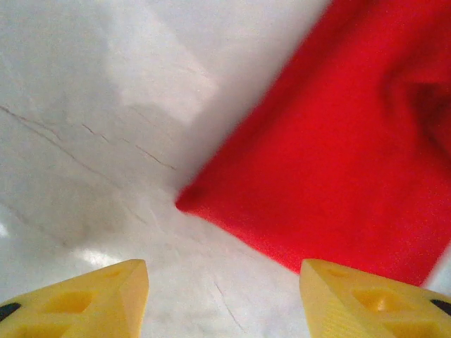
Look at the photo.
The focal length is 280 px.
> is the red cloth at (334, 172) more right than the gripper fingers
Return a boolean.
True
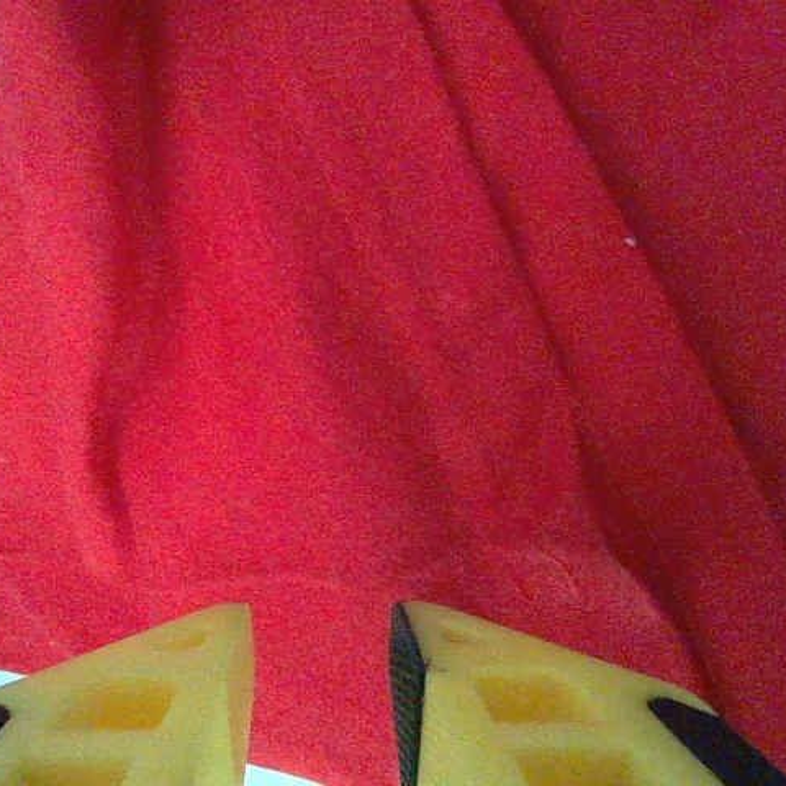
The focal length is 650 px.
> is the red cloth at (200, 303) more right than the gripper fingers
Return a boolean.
False
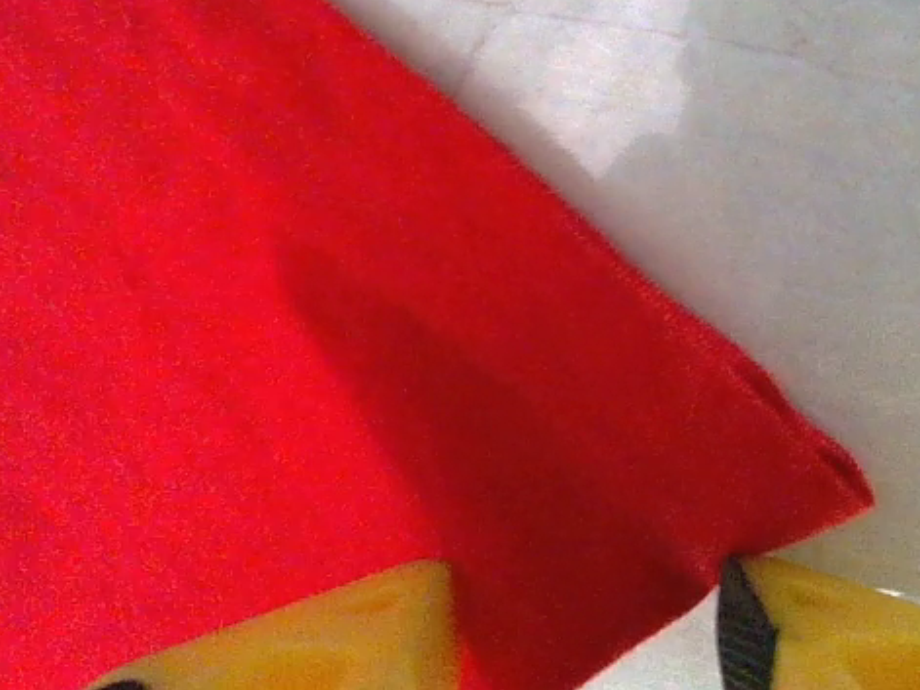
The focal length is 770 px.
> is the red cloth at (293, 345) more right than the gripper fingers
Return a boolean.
False
